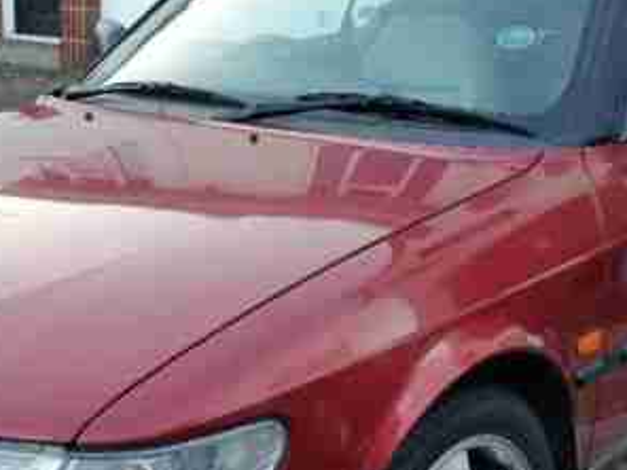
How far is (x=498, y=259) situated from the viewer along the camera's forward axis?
2.54m

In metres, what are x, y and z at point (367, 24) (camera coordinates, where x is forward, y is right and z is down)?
(3.35, 0.13, -0.53)

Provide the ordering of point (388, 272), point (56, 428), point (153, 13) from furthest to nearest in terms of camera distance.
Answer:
point (153, 13) > point (388, 272) > point (56, 428)

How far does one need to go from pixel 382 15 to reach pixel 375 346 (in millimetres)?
1355

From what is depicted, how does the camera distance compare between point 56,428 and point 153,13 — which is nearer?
point 56,428

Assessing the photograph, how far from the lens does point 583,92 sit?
3.00 meters

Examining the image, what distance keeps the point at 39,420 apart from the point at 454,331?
0.80 meters

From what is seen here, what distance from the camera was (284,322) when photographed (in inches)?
84.2

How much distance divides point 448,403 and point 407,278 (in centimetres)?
24

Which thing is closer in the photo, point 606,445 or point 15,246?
point 15,246

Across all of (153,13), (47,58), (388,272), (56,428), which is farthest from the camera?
(47,58)

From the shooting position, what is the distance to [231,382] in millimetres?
2014

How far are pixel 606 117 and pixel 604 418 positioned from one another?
67cm

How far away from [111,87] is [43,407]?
171 centimetres

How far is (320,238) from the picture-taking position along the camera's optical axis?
242 cm

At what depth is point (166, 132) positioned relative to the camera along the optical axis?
3.08 metres

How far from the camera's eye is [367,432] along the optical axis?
2165 millimetres

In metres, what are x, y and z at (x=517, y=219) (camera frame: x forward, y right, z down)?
(2.64, 0.40, -0.03)

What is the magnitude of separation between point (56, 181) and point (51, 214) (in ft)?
0.75

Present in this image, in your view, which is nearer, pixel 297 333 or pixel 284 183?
pixel 297 333

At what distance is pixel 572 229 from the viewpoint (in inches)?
108

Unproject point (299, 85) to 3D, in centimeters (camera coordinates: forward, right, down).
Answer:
(325, -3, -36)

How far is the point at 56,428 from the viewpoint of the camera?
1905 millimetres
